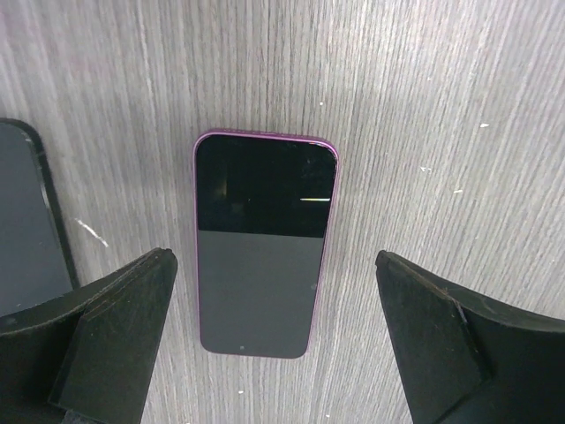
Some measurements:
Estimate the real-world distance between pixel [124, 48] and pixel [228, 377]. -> around 0.221 m
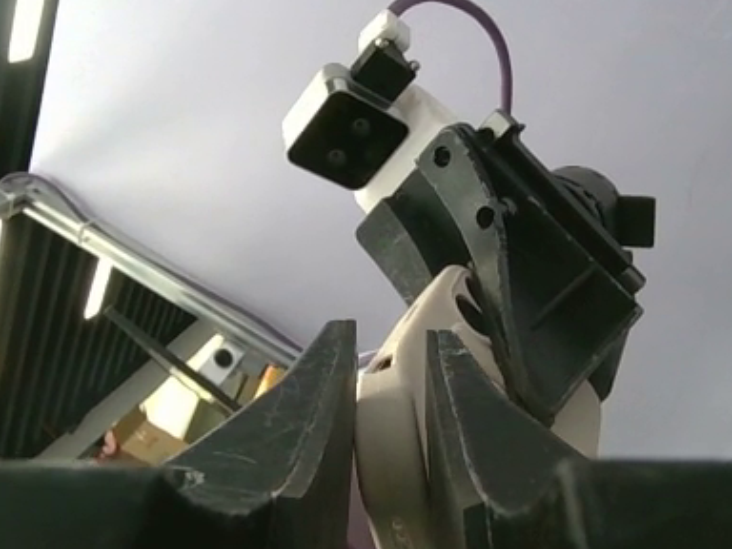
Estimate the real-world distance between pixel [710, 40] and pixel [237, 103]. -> around 0.486 m
